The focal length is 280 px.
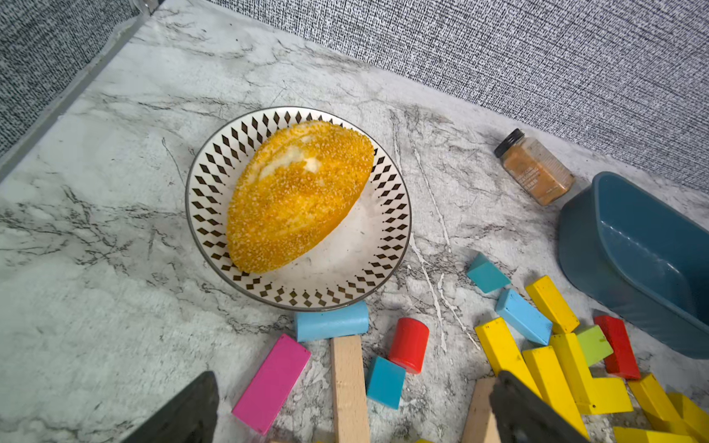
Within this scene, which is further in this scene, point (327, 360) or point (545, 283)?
point (545, 283)

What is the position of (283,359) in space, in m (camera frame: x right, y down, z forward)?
(-0.055, 0.099, 0.211)

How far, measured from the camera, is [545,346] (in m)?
0.286

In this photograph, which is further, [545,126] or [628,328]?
[545,126]

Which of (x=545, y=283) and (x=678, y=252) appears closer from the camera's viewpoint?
(x=545, y=283)

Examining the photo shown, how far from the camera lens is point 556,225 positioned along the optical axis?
1.286 ft

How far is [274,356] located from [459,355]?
0.574 feet

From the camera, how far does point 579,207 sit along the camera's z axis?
0.357 meters

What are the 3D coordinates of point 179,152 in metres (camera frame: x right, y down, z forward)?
(-0.175, -0.064, 0.276)

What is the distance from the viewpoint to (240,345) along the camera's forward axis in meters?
0.219

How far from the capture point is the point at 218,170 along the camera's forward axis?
25.4 cm

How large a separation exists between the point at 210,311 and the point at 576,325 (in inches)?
14.80

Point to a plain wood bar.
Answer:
(348, 390)

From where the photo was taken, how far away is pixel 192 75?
322 mm

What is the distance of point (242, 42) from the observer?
0.370 metres

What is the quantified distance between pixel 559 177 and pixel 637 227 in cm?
15.3

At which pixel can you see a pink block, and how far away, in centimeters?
[272,382], 20.2 centimeters

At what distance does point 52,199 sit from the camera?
225 mm

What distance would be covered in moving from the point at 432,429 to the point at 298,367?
0.126m
